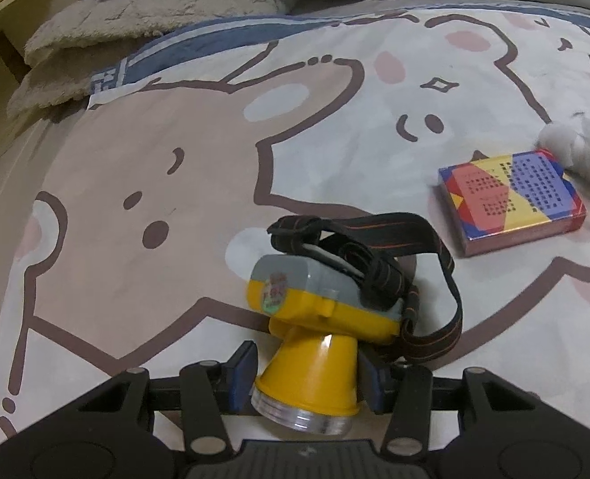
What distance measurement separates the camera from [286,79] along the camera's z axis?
0.315 meters

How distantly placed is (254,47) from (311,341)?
37.0 centimetres

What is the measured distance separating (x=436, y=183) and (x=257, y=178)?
133 millimetres

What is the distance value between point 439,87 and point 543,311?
0.212 meters

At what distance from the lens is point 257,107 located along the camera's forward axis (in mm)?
305

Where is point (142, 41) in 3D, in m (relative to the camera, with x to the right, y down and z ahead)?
(-0.218, -0.289, 0.380)

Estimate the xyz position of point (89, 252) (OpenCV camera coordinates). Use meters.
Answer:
(-0.170, 0.007, 0.238)

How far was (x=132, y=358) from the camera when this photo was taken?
18.3cm

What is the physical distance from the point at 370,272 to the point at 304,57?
293mm

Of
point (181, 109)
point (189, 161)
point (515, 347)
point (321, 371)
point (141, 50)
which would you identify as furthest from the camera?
point (141, 50)

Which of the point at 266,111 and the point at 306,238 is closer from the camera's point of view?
the point at 306,238

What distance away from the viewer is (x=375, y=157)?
24.0 centimetres

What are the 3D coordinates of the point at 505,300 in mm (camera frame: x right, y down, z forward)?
(117, 31, 157)

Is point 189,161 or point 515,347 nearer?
point 515,347

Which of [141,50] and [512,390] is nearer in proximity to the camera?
[512,390]

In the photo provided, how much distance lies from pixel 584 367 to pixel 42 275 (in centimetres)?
39.4

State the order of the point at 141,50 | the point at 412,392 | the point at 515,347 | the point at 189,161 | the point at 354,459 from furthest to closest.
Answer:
1. the point at 141,50
2. the point at 189,161
3. the point at 515,347
4. the point at 412,392
5. the point at 354,459

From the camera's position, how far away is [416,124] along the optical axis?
0.805ft

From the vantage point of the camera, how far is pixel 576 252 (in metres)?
0.152

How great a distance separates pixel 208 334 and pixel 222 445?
13.7 cm

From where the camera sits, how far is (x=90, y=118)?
350 mm

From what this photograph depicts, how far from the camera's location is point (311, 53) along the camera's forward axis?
1.068 ft

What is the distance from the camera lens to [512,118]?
223 mm
